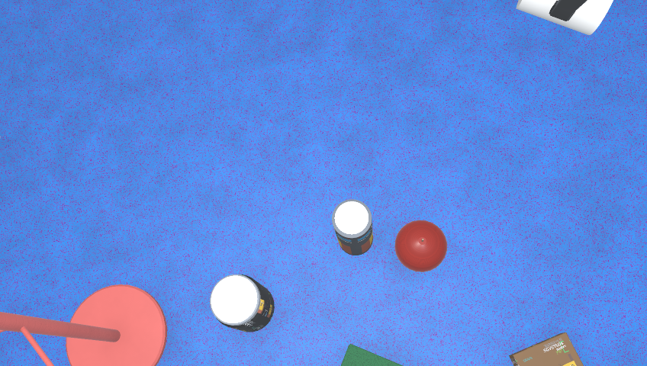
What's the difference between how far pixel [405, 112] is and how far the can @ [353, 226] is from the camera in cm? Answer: 18.7 cm.
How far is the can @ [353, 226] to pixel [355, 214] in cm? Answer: 1.7 cm.
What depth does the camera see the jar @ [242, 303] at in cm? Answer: 78.9 cm.
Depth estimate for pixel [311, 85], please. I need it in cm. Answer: 100.0 cm.
